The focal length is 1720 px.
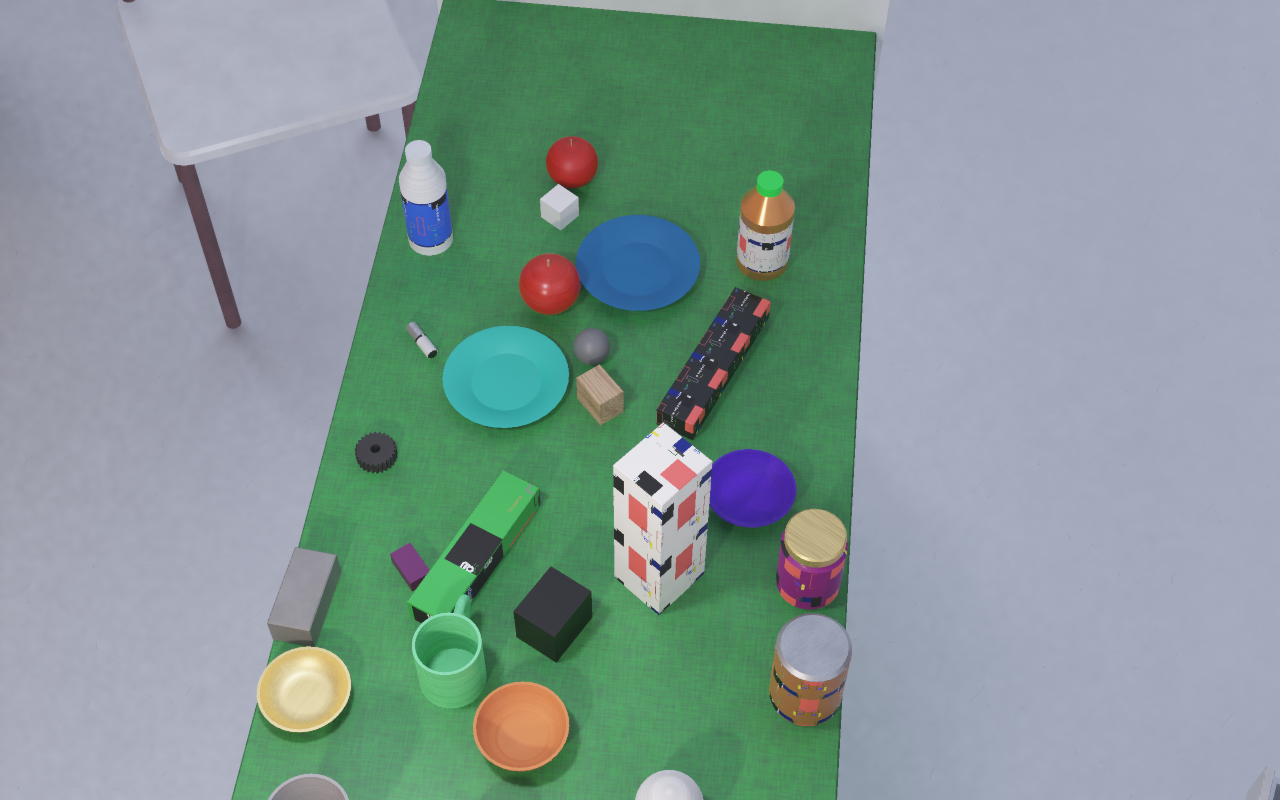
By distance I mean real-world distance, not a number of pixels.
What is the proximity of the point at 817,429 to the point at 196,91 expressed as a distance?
1396 millimetres

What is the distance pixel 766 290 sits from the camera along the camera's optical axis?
206.2 centimetres

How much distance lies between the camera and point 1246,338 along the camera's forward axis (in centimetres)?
313.0

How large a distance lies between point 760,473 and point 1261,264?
171.5 cm

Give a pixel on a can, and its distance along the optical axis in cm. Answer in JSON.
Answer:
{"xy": [810, 669], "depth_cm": 165.3}

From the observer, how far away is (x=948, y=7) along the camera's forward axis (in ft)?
11.91

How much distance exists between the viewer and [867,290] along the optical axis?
319.0 cm

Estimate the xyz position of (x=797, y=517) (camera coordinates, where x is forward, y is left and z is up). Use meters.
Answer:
(1.759, -0.161, -0.120)

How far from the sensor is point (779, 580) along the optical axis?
180.3 centimetres

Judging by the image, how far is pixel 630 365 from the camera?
1996 millimetres

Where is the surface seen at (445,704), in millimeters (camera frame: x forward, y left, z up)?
(1739, 197, -308)

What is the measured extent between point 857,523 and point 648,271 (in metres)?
0.97

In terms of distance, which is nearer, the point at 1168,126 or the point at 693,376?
the point at 693,376

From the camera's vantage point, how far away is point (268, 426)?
9.863 feet

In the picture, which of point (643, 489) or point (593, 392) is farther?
point (593, 392)

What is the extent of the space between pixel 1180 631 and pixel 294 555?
159.5cm

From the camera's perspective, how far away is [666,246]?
82.32 inches

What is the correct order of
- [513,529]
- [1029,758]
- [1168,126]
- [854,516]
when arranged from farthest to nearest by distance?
[1168,126], [854,516], [1029,758], [513,529]

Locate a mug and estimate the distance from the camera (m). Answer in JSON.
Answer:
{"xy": [450, 657], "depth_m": 1.775}
